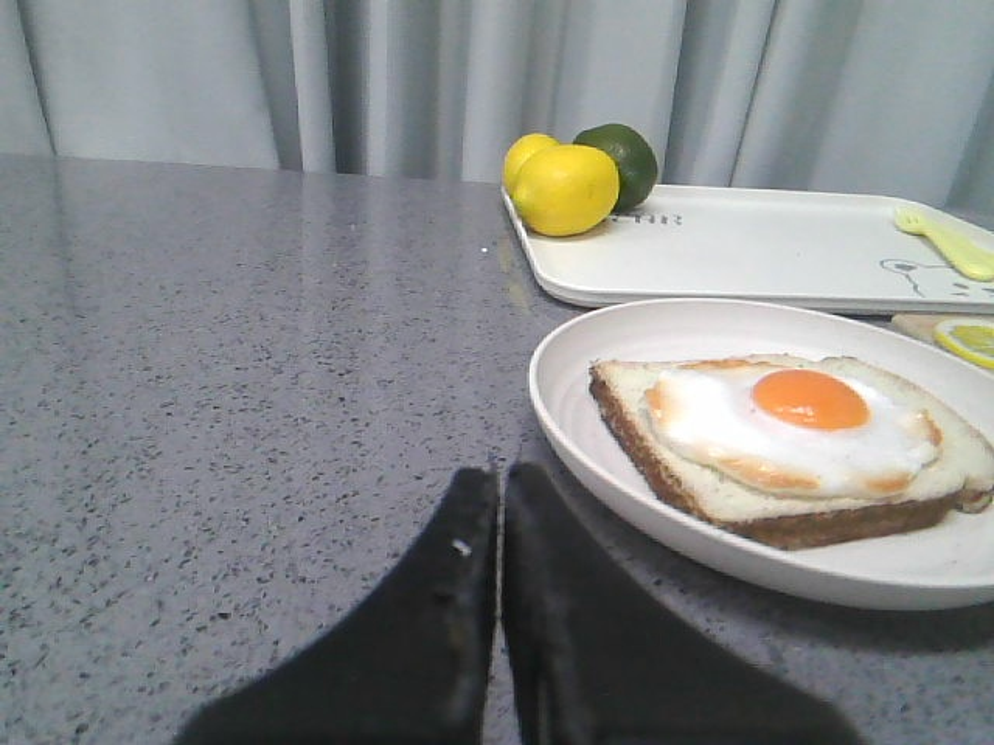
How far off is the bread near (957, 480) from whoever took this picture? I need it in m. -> Around 0.260 metres.
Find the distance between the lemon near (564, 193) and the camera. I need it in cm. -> Around 51.1 centimetres.
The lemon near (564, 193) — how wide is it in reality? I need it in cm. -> Around 7.3 centimetres.
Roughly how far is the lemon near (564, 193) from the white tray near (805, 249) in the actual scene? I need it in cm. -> Around 18.9 centimetres.
